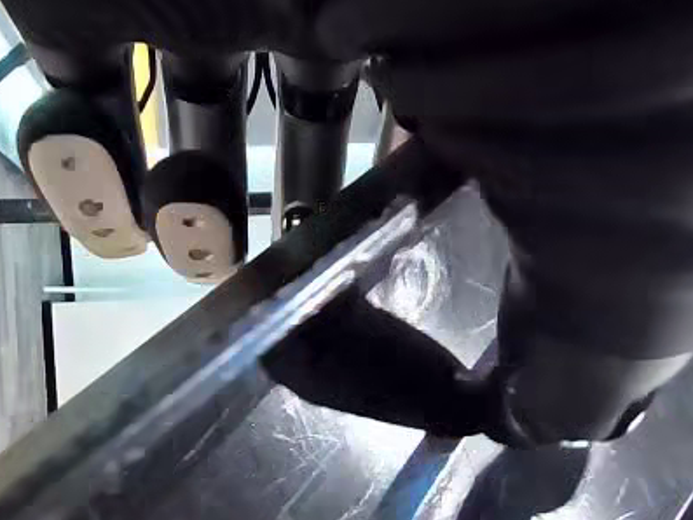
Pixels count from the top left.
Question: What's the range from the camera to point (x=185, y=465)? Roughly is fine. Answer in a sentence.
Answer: Along the camera's viewing axis, point (x=185, y=465) is 8 cm out.

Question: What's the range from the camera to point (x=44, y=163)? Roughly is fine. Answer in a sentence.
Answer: Along the camera's viewing axis, point (x=44, y=163) is 10 cm out.

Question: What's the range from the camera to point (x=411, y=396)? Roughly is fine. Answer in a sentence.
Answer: Along the camera's viewing axis, point (x=411, y=396) is 10 cm out.

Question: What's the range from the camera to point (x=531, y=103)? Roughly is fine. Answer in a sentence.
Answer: Along the camera's viewing axis, point (x=531, y=103) is 6 cm out.

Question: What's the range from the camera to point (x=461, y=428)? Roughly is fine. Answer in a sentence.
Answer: Along the camera's viewing axis, point (x=461, y=428) is 10 cm out.

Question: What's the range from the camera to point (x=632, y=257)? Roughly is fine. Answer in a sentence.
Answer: Along the camera's viewing axis, point (x=632, y=257) is 6 cm out.

